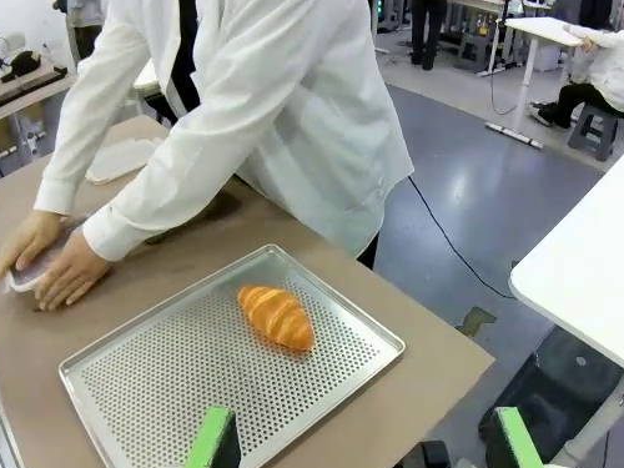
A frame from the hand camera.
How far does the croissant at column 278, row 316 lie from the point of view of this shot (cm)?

Maybe 59.5cm.

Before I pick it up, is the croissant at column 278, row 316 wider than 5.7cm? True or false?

true

